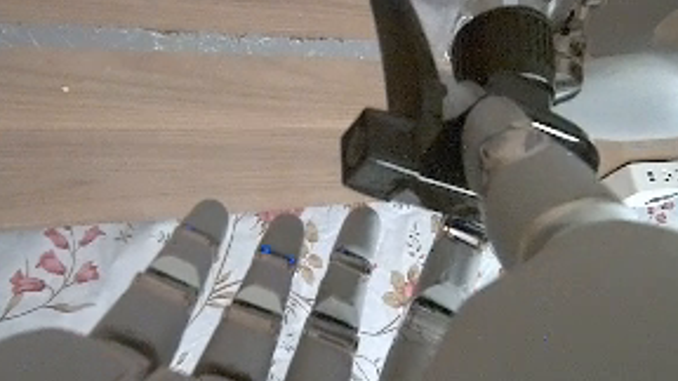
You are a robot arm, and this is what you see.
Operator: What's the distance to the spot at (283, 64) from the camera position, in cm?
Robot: 39.4 cm
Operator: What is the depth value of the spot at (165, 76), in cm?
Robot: 37.5 cm
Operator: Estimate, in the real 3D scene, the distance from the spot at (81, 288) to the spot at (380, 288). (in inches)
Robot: 13.1 in
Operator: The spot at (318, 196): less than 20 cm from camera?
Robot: no
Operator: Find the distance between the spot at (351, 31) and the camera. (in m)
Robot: 0.382 m
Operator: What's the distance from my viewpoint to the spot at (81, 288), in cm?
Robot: 52.1 cm
